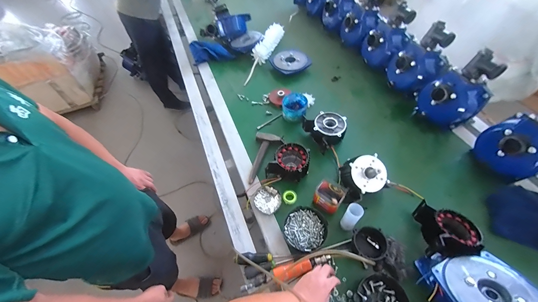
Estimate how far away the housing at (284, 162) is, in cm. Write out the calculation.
Opposite edges: (265, 168), (308, 168)
Actual size parallel to the image plane ≈ 17.0 cm
Apparent size = 308 - 265 = 43 px
Focal length ≈ 230 px
Distance = focal length · actual size / apparent size = 230 · 17.0 / 43 = 90.9 cm
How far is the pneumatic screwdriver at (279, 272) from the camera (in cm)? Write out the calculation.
Opposite edges: (235, 258), (331, 258)
Actual size parallel to the image plane ≈ 28.7 cm
Apparent size = 331 - 235 = 96 px
Distance = focal length · actual size / apparent size = 230 · 28.7 / 96 = 68.8 cm
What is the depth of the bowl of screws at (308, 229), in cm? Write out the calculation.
Opposite edges: (305, 206), (305, 252)
Actual size parallel to the image plane ≈ 15.6 cm
Apparent size = 252 - 206 = 46 px
Distance = focal length · actual size / apparent size = 230 · 15.6 / 46 = 78.0 cm
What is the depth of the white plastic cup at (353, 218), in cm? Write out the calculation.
Opposite edges: (359, 204), (343, 230)
Actual size parallel to the image plane ≈ 10.0 cm
Apparent size = √((359 - 343)² + (230 - 204)²) = 31 px
Distance = focal length · actual size / apparent size = 230 · 10.0 / 31 = 74.2 cm
